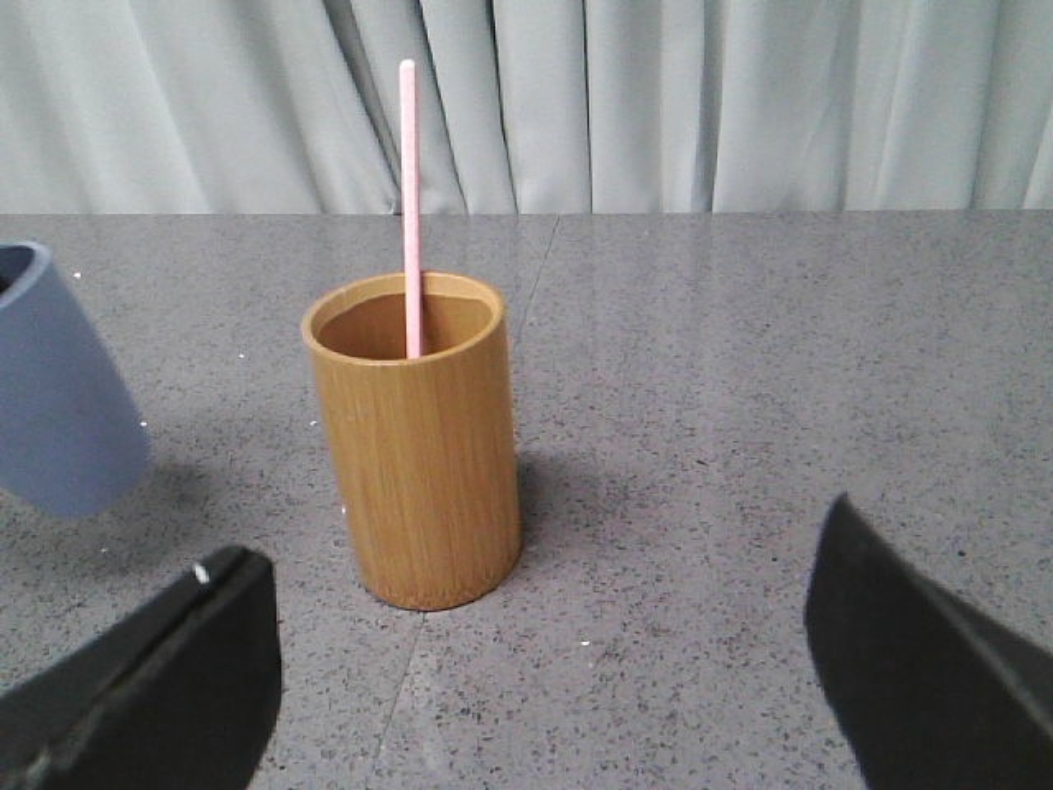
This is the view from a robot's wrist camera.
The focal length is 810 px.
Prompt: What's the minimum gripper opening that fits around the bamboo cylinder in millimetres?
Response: 75

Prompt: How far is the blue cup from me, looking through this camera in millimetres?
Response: 341

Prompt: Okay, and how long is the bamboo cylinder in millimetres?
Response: 148

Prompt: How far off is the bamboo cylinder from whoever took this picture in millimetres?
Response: 307

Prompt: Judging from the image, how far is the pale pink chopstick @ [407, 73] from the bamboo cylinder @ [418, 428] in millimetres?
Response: 149

